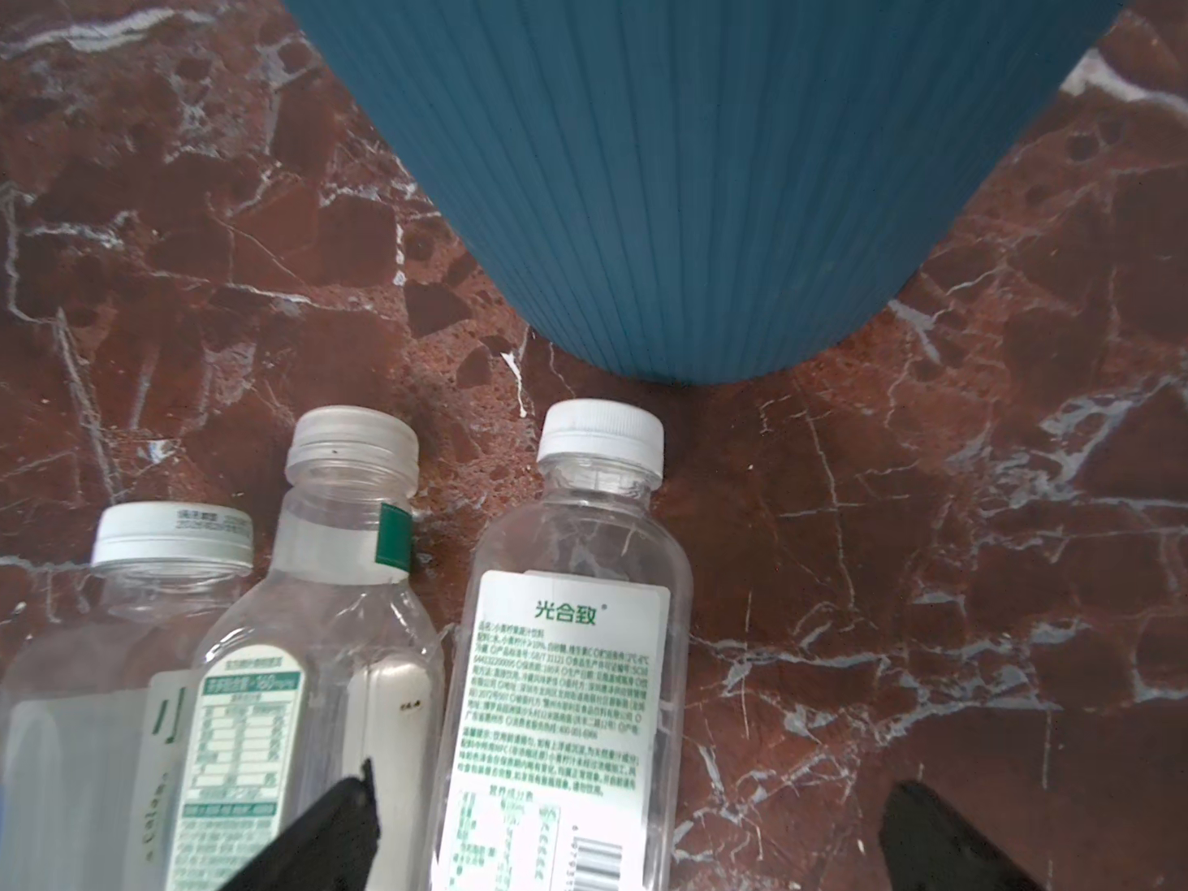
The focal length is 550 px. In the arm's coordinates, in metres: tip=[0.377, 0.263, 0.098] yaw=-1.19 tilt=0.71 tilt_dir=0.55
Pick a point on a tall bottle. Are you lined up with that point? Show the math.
Tall bottle: pixel (558, 759)
Where the gripper would land if lowered vertically: (643, 743)
Error right in the picture ≈ -0.023 m
Error up in the picture ≈ -0.004 m
Picture right, in the arm's axes = (cos(yaw), sin(yaw)) = (cos(-1.19), sin(-1.19)) = (0.372, -0.928)
Picture up, in the arm's axes = (-sin(yaw), cos(yaw)) = (0.928, 0.372)
Move = error right * picture right + error up * picture up = -0.023 * (0.372, -0.928) + (-0.004) * (0.928, 0.372) = (-0.012, 0.020) m
Target = tip + move = (0.377, 0.263) + (-0.012, 0.020) = (0.365, 0.283) m
Length of the move = sqrt((-0.012)^2 + 0.020^2) = 0.023 m
Lined up (within 0.02 m)? 0.023 >= 0.02, so no
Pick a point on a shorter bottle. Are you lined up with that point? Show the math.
Shorter bottle: pixel (87, 746)
Where the gripper would land if lowered vertically: (643, 743)
Error right in the picture ≈ -0.141 m
Error up in the picture ≈ 0.002 m
Picture right, in the arm's axes = (cos(yaw), sin(yaw)) = (cos(-1.19), sin(-1.19)) = (0.372, -0.928)
Picture up, in the arm's axes = (-sin(yaw), cos(yaw)) = (0.928, 0.372)
Move = error right * picture right + error up * picture up = -0.141 * (0.372, -0.928) + 0.002 * (0.928, 0.372) = (-0.051, 0.132) m
Target = tip + move = (0.377, 0.263) + (-0.051, 0.132) = (0.326, 0.395) m
Length of the move = sqrt((-0.051)^2 + 0.132^2) = 0.142 m
Lined up (within 0.02 m)? 0.142 >= 0.02, so no
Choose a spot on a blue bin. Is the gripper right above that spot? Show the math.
Blue bin: pixel (699, 174)
Where the gripper would land if lowered vertically: (643, 743)
Error right in the picture ≈ 0.017 m
Error up in the picture ≈ 0.103 m
Picture right, in the arm's axes = (cos(yaw), sin(yaw)) = (cos(-1.19), sin(-1.19)) = (0.372, -0.928)
Picture up, in the arm's axes = (-sin(yaw), cos(yaw)) = (0.928, 0.372)
Move = error right * picture right + error up * picture up = 0.017 * (0.372, -0.928) + 0.103 * (0.928, 0.372) = (0.102, 0.023) m
Target = tip + move = (0.377, 0.263) + (0.102, 0.023) = (0.479, 0.286) m
Length of the move = sqrt(0.102^2 + 0.023^2) = 0.105 m
Lined up (within 0.02 m)? 0.105 >= 0.02, so no
